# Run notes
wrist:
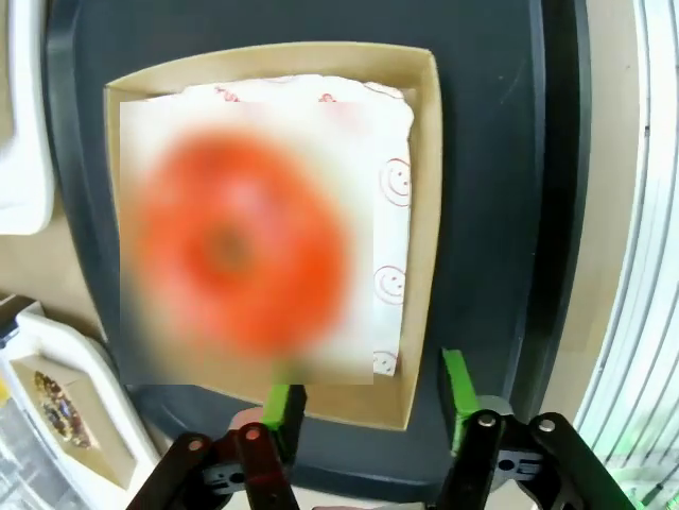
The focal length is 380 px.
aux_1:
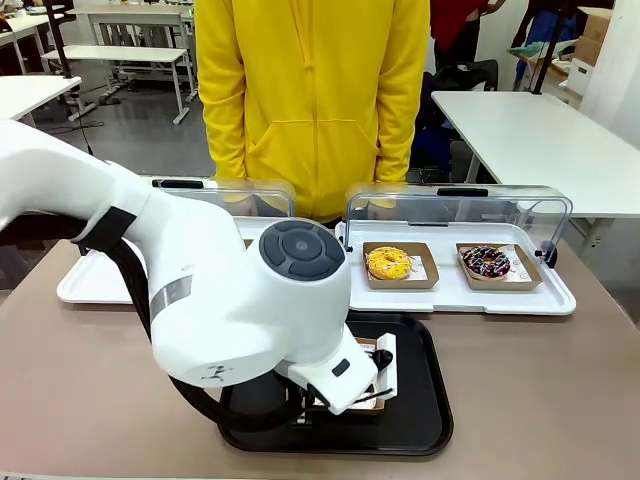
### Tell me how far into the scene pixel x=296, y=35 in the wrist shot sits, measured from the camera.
0.140 meters.

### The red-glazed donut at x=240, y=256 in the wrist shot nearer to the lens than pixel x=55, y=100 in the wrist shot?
Yes.

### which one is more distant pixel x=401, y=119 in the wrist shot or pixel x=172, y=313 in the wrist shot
Pixel x=172, y=313 in the wrist shot.

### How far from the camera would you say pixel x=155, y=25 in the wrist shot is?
0.153 meters.

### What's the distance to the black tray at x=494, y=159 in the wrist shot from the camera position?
0.139 meters.

